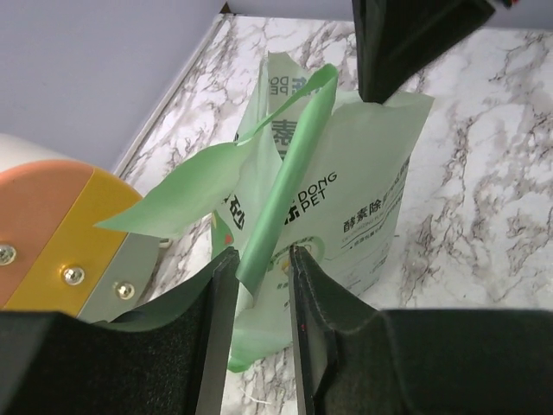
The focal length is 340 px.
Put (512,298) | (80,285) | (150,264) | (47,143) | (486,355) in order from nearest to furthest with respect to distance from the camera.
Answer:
(486,355)
(512,298)
(80,285)
(150,264)
(47,143)

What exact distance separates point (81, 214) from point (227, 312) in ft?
1.036

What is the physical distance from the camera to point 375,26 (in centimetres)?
17.3

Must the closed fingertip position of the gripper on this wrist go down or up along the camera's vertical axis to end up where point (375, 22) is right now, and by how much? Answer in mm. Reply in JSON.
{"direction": "up", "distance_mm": 115}

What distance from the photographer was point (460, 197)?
1.289 ft

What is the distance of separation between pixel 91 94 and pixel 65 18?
110 millimetres

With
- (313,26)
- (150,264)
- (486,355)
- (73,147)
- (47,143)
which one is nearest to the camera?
(486,355)

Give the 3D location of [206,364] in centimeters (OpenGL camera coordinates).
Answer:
(-1.7, -3.6, -8.0)

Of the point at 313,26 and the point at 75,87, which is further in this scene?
the point at 313,26

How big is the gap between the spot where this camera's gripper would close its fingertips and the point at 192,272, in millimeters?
352

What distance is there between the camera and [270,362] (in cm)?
39.1

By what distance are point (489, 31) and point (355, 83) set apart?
0.193 meters

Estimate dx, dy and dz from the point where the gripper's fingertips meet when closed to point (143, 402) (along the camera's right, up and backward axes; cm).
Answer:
(-1.4, -1.1, 9.7)

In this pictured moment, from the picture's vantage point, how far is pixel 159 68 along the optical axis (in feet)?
2.113

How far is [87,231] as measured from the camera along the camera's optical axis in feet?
1.213

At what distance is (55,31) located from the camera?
0.485m

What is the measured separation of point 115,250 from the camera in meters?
0.407

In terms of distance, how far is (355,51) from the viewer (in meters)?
0.536

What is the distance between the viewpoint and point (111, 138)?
607mm

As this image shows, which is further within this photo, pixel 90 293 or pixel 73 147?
pixel 73 147

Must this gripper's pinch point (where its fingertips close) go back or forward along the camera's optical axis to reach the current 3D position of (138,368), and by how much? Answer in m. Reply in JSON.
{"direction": "back", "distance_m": 0.099}

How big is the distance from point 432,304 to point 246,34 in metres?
0.574

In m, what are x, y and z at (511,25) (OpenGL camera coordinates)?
(0.328, 0.263, -0.473)

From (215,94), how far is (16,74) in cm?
28.8

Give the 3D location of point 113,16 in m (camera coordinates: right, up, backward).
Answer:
(-0.270, 0.317, -0.545)

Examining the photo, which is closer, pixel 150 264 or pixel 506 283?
pixel 506 283

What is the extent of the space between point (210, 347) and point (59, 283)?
35.4 cm
